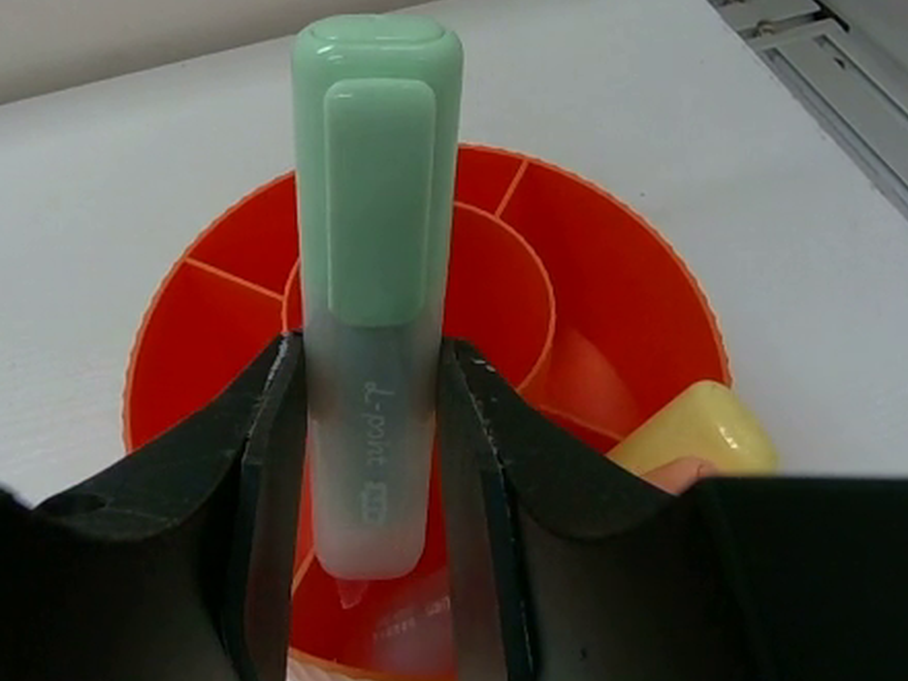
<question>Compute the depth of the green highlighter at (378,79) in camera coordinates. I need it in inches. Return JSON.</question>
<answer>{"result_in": 4.4}</answer>
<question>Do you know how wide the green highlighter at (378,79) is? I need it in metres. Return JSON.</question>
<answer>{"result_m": 0.022}</answer>
